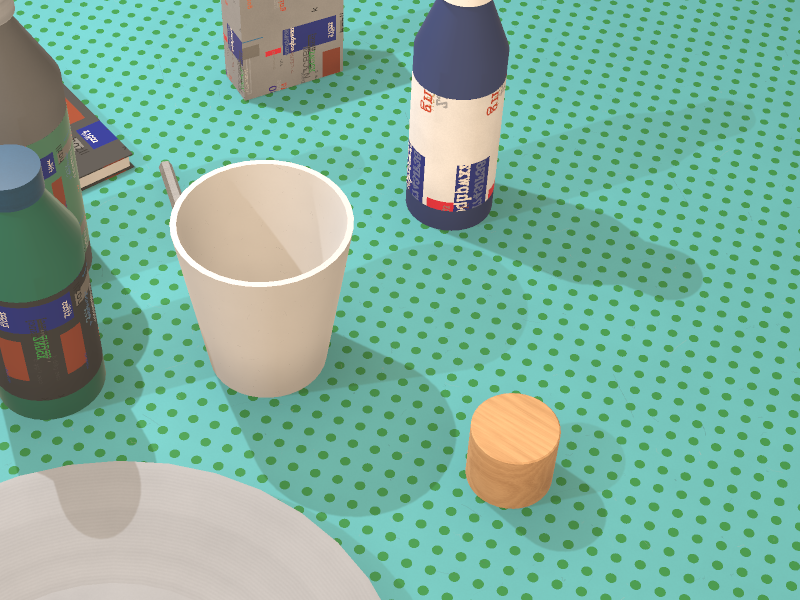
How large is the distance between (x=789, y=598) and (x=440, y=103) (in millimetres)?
299

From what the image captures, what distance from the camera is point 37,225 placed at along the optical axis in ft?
2.063

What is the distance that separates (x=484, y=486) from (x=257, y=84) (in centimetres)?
32.3

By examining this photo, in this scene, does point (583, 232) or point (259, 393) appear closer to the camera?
point (259, 393)

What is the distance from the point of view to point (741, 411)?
724mm

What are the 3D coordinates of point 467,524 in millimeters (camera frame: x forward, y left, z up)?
(671, -32, -105)

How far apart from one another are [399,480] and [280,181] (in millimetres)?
157

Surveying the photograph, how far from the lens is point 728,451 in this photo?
2.318ft

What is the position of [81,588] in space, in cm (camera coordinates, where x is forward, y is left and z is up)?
(63.6, 14.2, -12.8)

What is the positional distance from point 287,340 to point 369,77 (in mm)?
272

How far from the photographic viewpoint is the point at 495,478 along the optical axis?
2.176 feet

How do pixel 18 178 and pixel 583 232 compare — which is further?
pixel 583 232

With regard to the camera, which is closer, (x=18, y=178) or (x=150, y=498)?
(x=18, y=178)

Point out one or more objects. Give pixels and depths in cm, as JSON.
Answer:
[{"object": "cylinder", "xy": [512, 450], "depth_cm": 65.6}]

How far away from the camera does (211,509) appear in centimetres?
65.3

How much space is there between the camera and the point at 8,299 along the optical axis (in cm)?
64.2

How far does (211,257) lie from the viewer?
71.5 cm

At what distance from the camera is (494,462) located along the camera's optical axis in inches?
25.81
